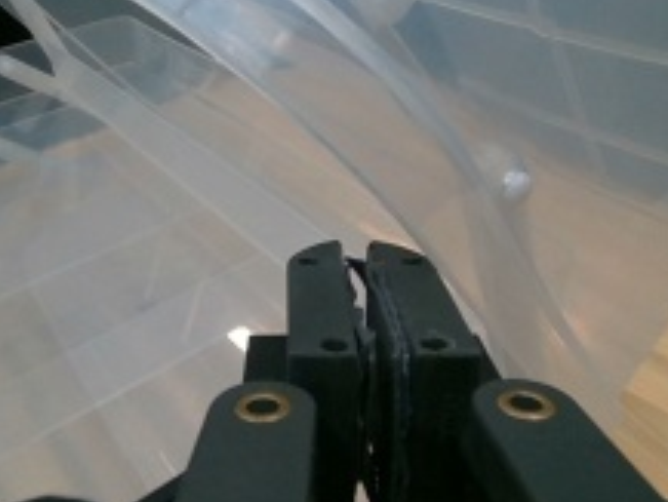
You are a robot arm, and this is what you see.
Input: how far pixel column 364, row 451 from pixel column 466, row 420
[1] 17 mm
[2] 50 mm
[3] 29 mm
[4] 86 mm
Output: 1
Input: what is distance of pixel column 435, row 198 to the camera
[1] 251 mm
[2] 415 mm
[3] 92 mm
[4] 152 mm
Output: 3
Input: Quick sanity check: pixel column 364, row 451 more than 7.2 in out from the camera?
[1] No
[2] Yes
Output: 1
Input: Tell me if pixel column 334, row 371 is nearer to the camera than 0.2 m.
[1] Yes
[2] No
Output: 1
